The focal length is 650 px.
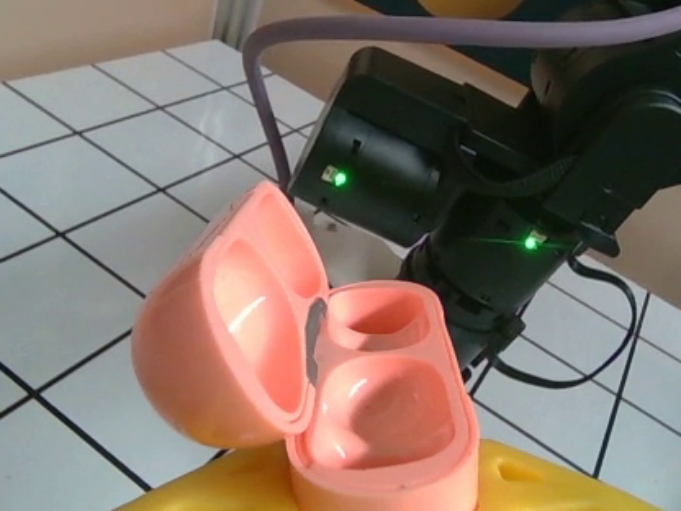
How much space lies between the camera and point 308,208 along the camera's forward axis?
14.81 inches

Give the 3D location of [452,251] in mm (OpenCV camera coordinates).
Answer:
(50, -2, 286)

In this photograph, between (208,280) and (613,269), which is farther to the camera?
(613,269)

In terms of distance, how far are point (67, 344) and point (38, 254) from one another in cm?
8.4

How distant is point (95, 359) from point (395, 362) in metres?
0.353

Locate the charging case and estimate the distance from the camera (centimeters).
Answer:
[382, 449], 7.6 centimeters

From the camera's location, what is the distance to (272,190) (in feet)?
0.336

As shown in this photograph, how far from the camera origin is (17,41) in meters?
0.609

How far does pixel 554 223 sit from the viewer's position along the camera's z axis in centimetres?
26.1

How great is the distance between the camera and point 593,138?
8.73 inches

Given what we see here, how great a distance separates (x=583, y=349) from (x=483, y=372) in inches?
4.70

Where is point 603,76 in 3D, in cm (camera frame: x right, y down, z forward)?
(9.0, -6.2, 21.6)

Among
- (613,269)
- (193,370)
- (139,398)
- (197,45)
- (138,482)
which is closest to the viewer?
(193,370)

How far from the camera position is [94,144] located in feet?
1.870

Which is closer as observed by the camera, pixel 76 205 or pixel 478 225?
pixel 478 225

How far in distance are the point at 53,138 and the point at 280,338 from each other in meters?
0.542

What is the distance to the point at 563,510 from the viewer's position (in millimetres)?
70

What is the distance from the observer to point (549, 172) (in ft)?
0.772
